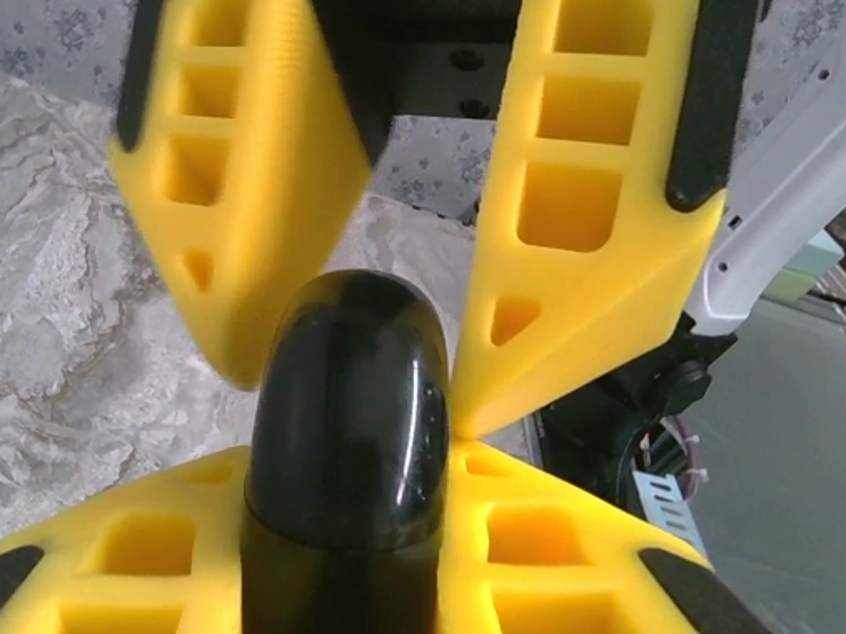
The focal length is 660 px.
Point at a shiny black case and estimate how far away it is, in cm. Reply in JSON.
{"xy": [344, 451], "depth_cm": 6.0}
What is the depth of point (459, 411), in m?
0.08
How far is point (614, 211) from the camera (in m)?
0.08
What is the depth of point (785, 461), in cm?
57.1
